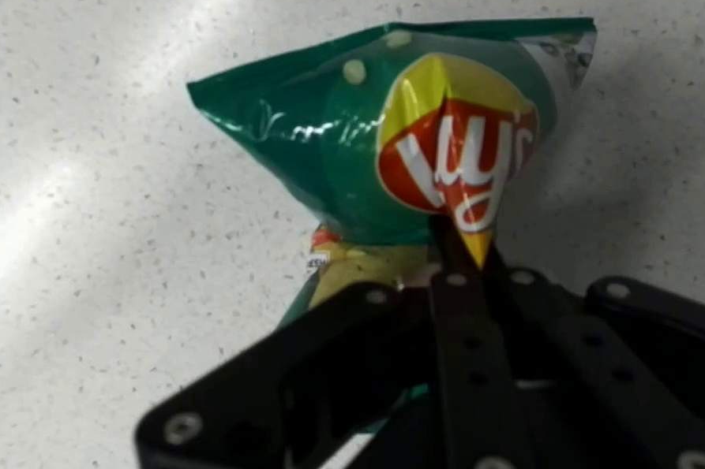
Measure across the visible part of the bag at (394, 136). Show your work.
Actual size ≈ 5.8 cm
Opposite edges: (391, 24), (397, 246)
Size in the image = √((397 - 391)² + (246 - 24)²) = 222 px
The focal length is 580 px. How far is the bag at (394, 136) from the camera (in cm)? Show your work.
Depth = focal length × actual size / size in the image = 580 × 5.8 / 222 = 15.2 cm
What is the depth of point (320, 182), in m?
0.146
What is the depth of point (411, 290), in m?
0.133
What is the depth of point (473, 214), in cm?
13.5
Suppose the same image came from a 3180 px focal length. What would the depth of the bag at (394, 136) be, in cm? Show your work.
Depth = focal length × actual size / size in the image = 3180 × 5.8 / 222 = 83.1 cm
